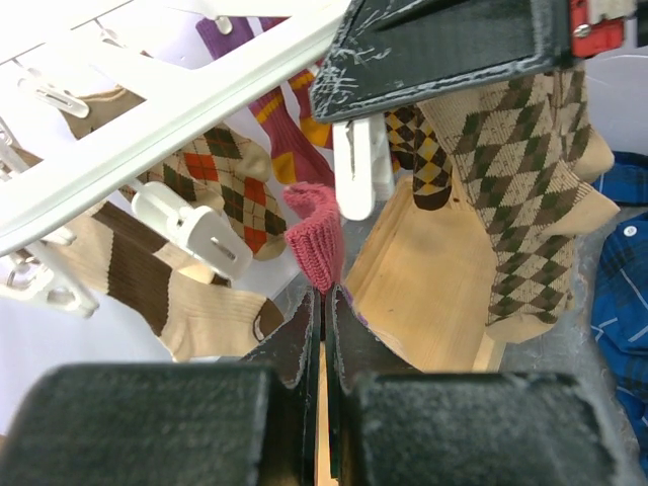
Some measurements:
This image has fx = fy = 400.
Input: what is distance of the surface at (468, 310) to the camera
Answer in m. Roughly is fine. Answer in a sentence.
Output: I'd estimate 0.55 metres.
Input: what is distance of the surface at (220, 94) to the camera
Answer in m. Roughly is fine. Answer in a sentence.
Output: I'd estimate 0.13 metres.
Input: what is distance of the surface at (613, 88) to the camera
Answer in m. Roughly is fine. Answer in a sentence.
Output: I'd estimate 0.54 metres.
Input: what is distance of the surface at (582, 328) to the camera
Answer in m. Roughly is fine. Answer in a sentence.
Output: I'd estimate 0.47 metres.
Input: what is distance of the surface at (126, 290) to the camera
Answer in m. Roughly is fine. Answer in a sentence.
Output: I'd estimate 0.31 metres.
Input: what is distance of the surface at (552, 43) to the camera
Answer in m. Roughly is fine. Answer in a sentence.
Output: I'd estimate 0.09 metres.
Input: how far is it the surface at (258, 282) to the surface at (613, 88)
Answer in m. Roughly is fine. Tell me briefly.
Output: Around 0.61 metres, point to point.
